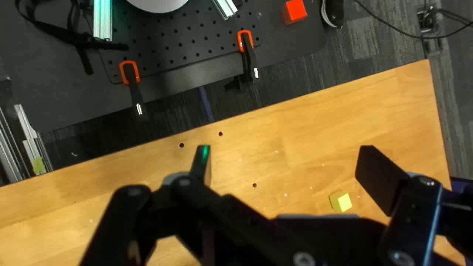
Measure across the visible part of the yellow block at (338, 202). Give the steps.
True size ≈ 4.7 cm
Edge pixels: (331, 205), (350, 198)
Apparent size = √((350 − 331)² + (205 − 198)²) = 20 px
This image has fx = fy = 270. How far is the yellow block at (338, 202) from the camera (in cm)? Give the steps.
Distance from the camera = focal length × true size / apparent size = 270 × 4.7 / 20 = 63.5 cm
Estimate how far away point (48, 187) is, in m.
0.49
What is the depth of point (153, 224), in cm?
11.0
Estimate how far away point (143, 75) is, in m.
0.52
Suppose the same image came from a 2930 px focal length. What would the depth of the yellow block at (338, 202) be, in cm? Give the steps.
Distance from the camera = focal length × true size / apparent size = 2930 × 4.7 / 20 = 688.5 cm
